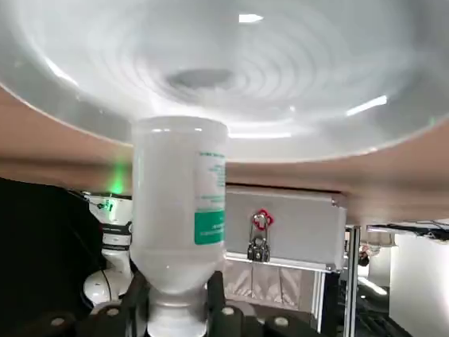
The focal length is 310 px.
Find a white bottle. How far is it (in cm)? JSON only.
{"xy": [179, 149], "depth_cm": 13.4}
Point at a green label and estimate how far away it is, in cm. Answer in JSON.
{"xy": [209, 222], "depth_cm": 13.8}
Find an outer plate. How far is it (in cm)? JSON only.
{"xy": [311, 74], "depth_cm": 13.0}
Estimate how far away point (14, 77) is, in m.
0.134
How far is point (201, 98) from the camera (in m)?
0.167
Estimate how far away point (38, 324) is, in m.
0.101
